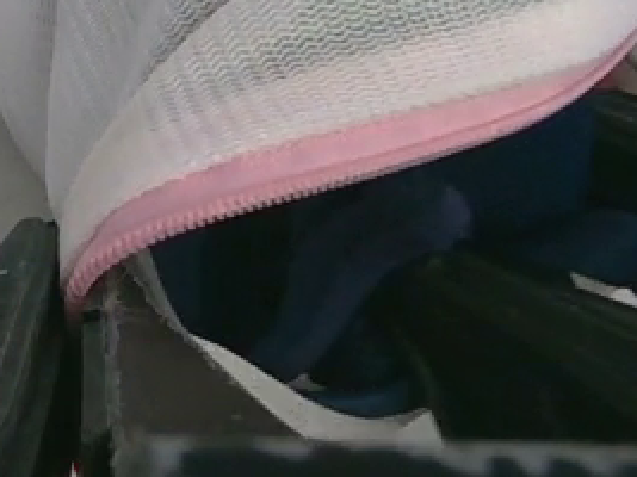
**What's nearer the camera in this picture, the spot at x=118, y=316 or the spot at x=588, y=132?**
spot at x=118, y=316

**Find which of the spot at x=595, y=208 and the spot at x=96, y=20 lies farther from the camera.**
spot at x=595, y=208

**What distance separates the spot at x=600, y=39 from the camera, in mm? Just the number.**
134

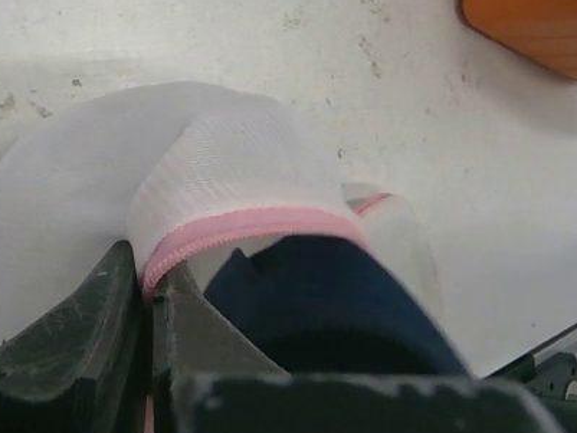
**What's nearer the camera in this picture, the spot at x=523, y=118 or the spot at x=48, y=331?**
spot at x=48, y=331

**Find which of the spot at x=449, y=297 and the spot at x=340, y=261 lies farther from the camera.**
spot at x=449, y=297

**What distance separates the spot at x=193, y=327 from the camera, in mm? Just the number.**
93

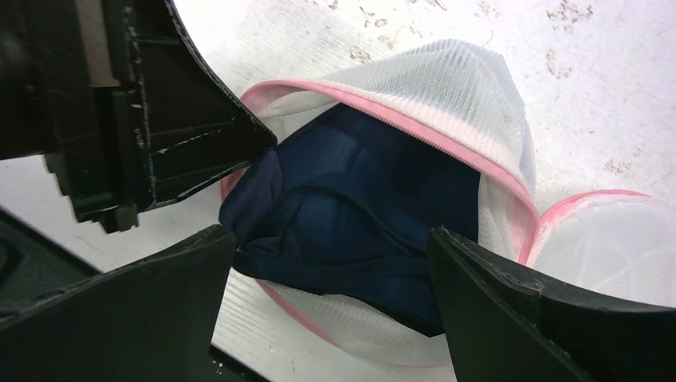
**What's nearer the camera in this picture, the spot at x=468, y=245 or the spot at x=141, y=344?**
spot at x=141, y=344

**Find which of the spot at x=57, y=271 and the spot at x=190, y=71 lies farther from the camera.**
spot at x=57, y=271

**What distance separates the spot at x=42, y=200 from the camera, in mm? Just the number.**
234

